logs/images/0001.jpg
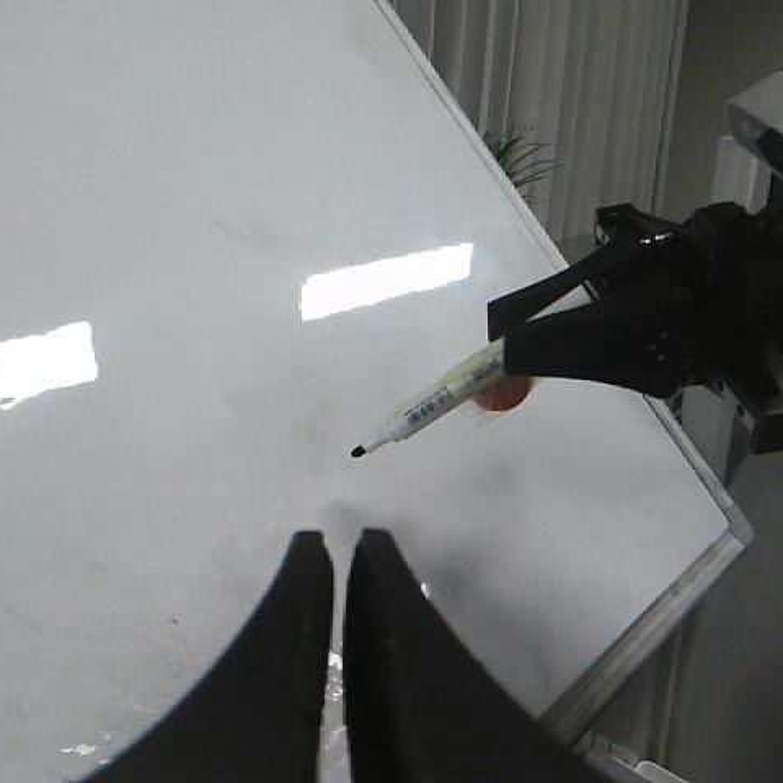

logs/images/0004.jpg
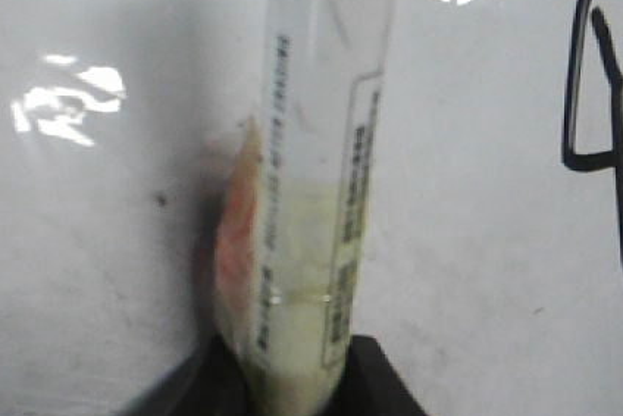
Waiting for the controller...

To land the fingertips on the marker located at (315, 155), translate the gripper 0.3 cm right, 4.4 cm up and 1.4 cm back.
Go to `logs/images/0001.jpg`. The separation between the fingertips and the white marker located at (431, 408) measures 25.2 cm.
